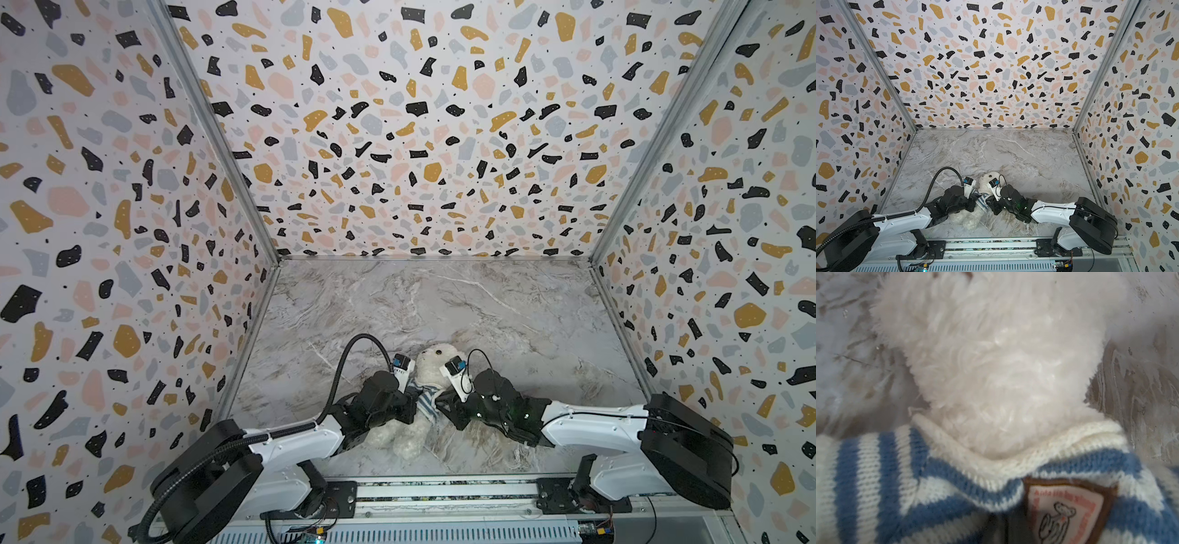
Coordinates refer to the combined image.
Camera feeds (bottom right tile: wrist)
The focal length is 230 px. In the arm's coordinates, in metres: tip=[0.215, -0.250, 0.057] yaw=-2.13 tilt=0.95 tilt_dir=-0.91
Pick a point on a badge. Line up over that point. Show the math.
Badge: pixel (1064, 518)
Spot straight below the gripper: (967, 511)
Gap right in the picture ≈ 0.011 m
Gap up in the picture ≈ 0.001 m
Picture right, in the arm's axes = (cos(yaw), sin(yaw)) = (cos(-2.13), sin(-2.13)) = (-0.531, -0.848)
Picture up, in the arm's axes = (-sin(yaw), cos(yaw)) = (0.848, -0.531)
Move = gap right * picture right + gap up * picture up = 0.011 * (-0.531, -0.848) + 0.001 * (0.848, -0.531) = (-0.005, -0.010) m
Target = tip + move = (0.215, -0.250) + (-0.005, -0.010) = (0.210, -0.260) m
Length of the move = sqrt((-0.005)^2 + (-0.010)^2) = 0.011 m
Lined up already (within 0.02 m)? 0.011 < 0.02, so yes
